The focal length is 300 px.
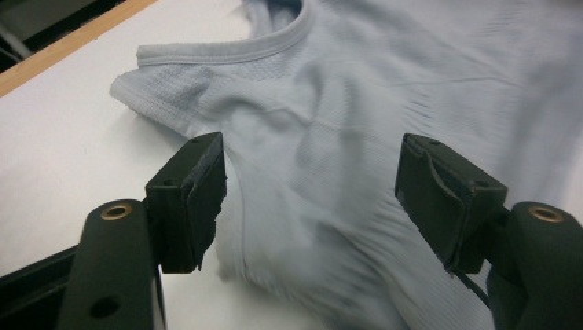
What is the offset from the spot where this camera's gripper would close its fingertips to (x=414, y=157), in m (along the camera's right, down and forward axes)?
(0.036, 0.002, -0.008)

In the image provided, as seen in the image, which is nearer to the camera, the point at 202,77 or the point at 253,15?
the point at 202,77

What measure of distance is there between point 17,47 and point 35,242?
1.560 metres

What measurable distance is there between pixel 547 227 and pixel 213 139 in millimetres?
94

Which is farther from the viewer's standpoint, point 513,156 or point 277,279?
point 513,156

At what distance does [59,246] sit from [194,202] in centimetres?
16.7

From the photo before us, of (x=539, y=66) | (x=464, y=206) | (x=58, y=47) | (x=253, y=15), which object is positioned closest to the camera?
(x=464, y=206)

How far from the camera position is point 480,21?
257mm

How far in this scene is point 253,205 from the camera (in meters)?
0.182

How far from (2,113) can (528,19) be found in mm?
479

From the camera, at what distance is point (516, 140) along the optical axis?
7.38 inches

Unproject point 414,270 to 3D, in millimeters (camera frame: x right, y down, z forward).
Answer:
(62, 53, 151)

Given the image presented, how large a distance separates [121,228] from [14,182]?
23.4 centimetres

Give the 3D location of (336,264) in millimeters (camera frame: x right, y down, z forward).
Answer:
(23, 52, 157)

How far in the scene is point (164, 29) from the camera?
32.9 centimetres

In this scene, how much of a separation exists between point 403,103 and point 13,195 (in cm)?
29.4

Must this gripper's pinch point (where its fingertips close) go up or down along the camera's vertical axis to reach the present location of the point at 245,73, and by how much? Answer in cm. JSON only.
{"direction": "up", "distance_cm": 6.9}

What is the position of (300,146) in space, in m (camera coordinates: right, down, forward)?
(0.006, -0.013, 0.204)

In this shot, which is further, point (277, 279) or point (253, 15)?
point (253, 15)

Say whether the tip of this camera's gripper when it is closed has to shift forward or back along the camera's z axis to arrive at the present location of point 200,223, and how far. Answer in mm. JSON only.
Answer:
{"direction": "back", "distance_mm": 25}

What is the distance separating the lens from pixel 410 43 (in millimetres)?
250

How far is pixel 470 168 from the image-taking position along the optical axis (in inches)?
3.24

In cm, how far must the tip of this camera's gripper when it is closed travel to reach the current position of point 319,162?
8.7

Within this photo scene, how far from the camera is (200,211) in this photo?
0.084 m

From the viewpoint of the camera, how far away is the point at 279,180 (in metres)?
0.191

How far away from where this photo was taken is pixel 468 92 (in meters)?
0.214

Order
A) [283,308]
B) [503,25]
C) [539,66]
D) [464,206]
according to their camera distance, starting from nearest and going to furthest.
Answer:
[464,206]
[283,308]
[539,66]
[503,25]
